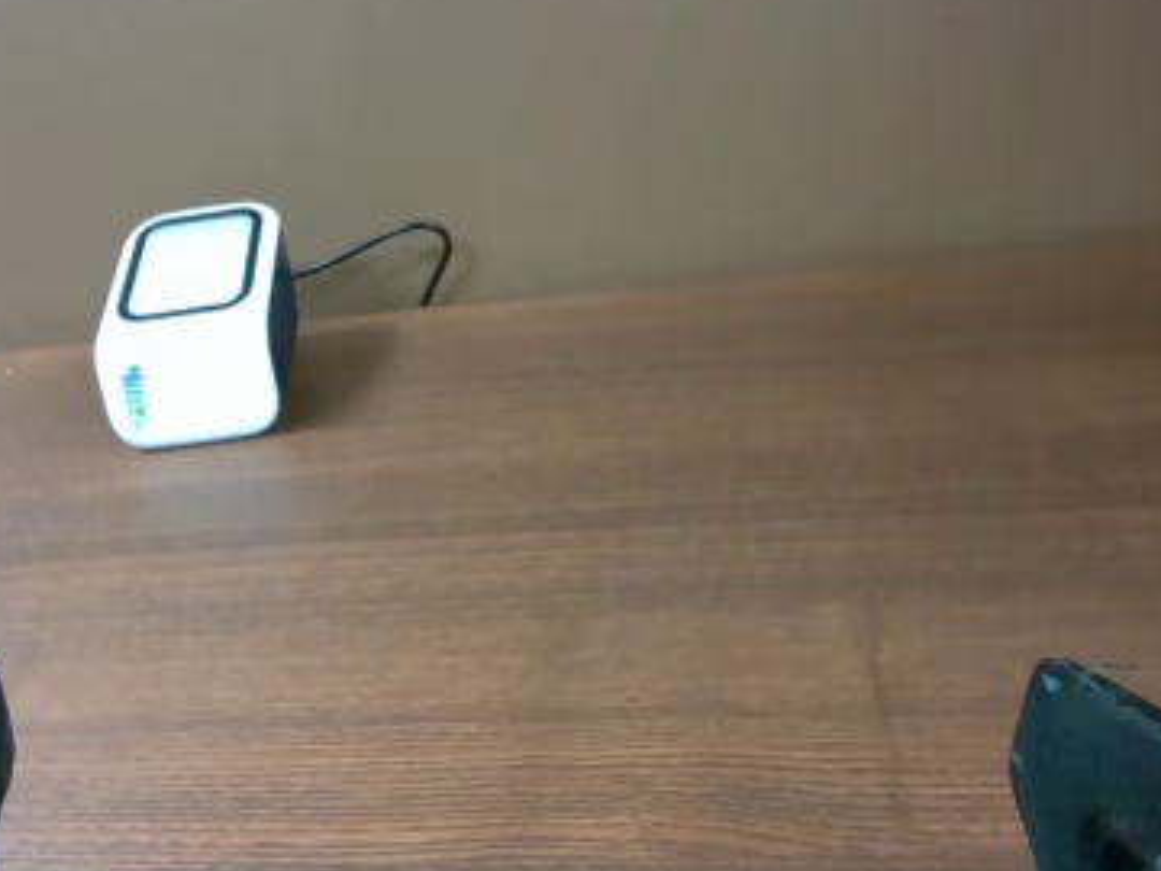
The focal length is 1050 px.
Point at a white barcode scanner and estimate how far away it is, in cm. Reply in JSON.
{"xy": [204, 314], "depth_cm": 52.1}
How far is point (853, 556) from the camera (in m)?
0.39
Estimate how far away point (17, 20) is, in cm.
60.9
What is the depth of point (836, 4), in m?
0.56
